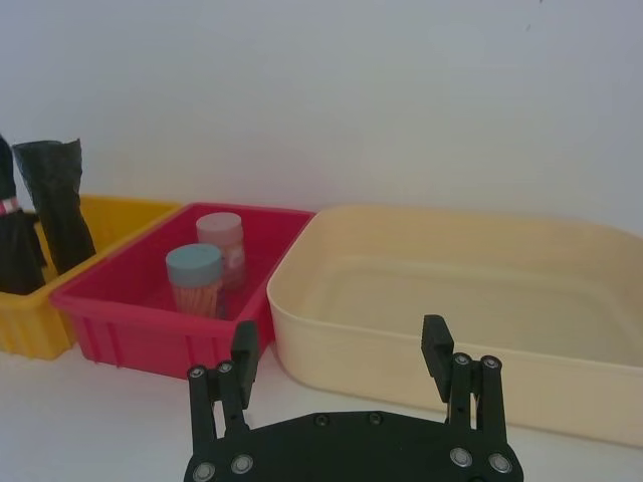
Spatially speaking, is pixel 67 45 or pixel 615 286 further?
pixel 67 45

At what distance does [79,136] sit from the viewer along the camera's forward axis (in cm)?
56.0

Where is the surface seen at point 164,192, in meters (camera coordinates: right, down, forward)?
(-0.223, -0.071, 0.568)

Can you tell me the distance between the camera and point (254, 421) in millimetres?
297

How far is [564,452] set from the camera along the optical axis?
10.27 inches

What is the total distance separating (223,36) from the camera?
443 mm

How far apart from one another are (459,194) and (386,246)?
10.5 cm

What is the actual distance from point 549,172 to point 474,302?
6.56 inches

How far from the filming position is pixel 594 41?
35.8 cm

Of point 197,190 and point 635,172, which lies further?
point 197,190

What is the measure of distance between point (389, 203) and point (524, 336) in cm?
20.8

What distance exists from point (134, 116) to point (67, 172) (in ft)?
0.48

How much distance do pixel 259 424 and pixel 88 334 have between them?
0.540 feet

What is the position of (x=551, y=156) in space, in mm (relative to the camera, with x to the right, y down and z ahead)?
(248, -91, 419)

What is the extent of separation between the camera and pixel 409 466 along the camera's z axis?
98 millimetres

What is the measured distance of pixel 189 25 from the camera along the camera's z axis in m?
0.45

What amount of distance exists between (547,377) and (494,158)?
10.27 inches

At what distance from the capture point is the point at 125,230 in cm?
54.9

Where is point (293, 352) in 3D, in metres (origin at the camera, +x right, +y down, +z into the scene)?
(-0.019, 0.085, 0.301)

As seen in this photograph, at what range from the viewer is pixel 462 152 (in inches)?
17.16
